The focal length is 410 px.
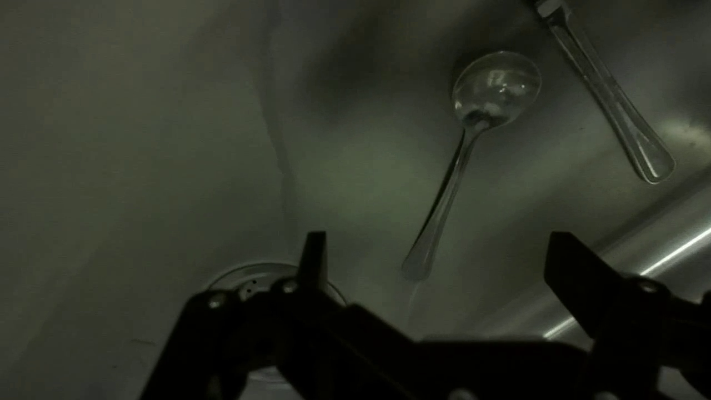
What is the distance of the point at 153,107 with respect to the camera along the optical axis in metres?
0.21

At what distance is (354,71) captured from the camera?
0.692 ft

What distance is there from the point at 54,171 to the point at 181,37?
108 millimetres

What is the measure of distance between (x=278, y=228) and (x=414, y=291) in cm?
10.2

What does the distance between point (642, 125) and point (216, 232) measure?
255 millimetres

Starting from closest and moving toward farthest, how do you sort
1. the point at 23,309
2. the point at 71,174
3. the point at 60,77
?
the point at 60,77 < the point at 71,174 < the point at 23,309

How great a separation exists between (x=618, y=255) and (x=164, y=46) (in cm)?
28.3

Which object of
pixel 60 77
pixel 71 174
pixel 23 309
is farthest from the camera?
pixel 23 309

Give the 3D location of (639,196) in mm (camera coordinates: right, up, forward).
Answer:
(171, 3, 249)

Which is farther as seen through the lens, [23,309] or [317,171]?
[23,309]

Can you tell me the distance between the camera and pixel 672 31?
207 mm

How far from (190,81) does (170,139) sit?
0.03 m

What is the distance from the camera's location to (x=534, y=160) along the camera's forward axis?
23.9 cm

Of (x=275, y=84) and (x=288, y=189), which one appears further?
(x=288, y=189)

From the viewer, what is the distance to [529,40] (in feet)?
0.68

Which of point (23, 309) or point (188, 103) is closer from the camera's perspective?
point (188, 103)

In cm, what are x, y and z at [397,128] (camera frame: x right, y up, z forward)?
(2.2, 4.1, 22.6)

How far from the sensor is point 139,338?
0.941 ft

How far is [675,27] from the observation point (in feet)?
0.68

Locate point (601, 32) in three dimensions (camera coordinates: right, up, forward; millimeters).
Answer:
(124, 86, 208)

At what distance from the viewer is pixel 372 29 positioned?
7.95 inches

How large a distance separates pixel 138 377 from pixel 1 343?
0.09 m

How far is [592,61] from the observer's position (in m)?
0.21
